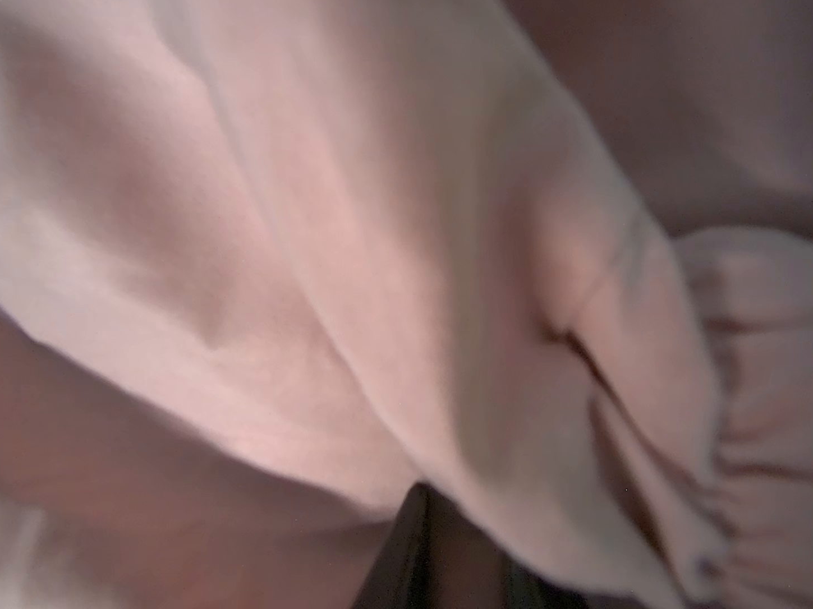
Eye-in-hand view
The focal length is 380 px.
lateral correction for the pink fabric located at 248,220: Left
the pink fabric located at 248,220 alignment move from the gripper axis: Left by 4.4 centimetres, up by 6.3 centimetres
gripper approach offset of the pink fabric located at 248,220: 1.6 centimetres
